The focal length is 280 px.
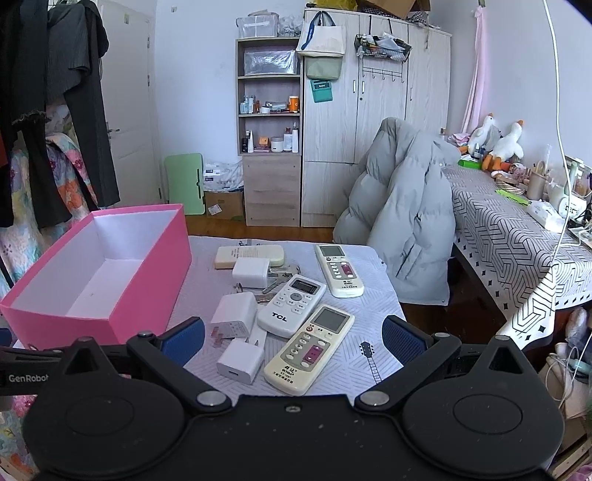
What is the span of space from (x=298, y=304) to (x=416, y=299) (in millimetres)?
716

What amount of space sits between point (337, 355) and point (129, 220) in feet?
1.339

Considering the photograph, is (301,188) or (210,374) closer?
(210,374)

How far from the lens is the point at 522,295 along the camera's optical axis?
1.516 ft

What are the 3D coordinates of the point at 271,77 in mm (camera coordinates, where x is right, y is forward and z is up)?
(-156, 1627, 1249)

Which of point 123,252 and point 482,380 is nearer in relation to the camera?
point 482,380

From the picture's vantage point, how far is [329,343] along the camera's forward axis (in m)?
0.306

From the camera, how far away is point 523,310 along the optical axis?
410 millimetres

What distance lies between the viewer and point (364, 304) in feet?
1.265

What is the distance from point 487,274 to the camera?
0.634 meters

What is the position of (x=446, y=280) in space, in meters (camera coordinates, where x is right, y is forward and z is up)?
(0.557, 0.901, -0.086)

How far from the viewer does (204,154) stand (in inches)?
85.39

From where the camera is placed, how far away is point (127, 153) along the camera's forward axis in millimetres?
1666

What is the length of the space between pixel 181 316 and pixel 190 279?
87mm

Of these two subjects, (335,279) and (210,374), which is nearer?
(210,374)

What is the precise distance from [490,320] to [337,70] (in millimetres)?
1652

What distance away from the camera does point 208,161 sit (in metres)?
2.201
